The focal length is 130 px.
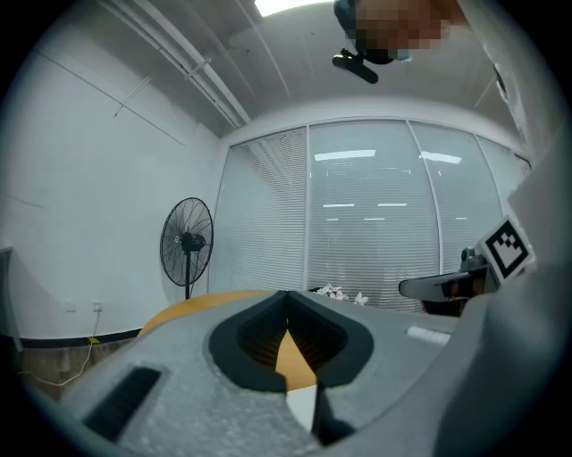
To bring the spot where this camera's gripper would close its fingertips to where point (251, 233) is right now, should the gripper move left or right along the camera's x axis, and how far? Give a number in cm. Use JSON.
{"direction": "left", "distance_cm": 34.0}

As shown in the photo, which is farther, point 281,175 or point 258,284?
point 281,175

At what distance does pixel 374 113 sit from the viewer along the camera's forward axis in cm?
109.0

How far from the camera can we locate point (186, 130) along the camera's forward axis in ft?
4.063

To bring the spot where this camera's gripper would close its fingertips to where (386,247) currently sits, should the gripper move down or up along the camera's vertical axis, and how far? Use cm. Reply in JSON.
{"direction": "down", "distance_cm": 11.7}

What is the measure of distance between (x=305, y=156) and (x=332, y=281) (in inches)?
46.18

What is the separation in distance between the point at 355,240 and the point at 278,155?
114.5 cm

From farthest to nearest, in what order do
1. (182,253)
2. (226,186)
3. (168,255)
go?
(226,186) → (182,253) → (168,255)

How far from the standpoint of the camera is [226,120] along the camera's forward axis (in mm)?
1824

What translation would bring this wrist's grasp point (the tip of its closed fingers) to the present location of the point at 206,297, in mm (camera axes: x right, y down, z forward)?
(-453, 357, 533)

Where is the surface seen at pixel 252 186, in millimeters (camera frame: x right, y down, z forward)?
(-359, -424, 1398)

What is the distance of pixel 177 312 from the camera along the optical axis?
1.345 ft

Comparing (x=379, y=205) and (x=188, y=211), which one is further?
(x=188, y=211)

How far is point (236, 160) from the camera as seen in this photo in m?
1.581

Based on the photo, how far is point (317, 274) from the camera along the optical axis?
1010 mm

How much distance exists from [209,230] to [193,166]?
2.937ft

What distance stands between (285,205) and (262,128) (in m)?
1.203

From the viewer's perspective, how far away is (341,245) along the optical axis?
3.257 feet

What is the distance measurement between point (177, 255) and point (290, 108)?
2.171 meters

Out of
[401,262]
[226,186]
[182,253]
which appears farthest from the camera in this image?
[226,186]

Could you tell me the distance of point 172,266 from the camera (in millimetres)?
943

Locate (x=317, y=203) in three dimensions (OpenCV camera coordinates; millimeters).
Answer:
(272, -183, 1124)

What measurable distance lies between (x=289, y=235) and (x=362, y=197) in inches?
27.18

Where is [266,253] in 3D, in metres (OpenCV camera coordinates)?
(-0.170, 0.258, 1.184)

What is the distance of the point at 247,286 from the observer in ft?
3.878

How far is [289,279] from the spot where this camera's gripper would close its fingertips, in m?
1.040

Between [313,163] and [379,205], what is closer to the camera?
[379,205]
